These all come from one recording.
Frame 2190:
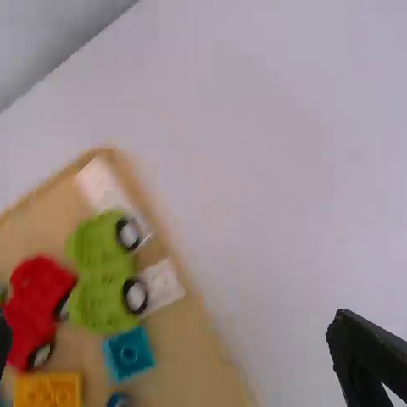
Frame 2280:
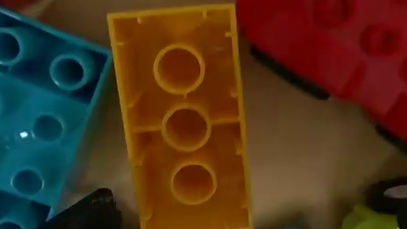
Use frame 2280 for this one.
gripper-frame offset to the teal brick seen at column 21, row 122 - left by 62 millimeters, up by 21 millimeters, forward by 10 millimeters
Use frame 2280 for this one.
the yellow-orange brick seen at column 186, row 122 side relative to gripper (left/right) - left
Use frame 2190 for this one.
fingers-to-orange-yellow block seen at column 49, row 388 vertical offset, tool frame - down by 178 millimeters
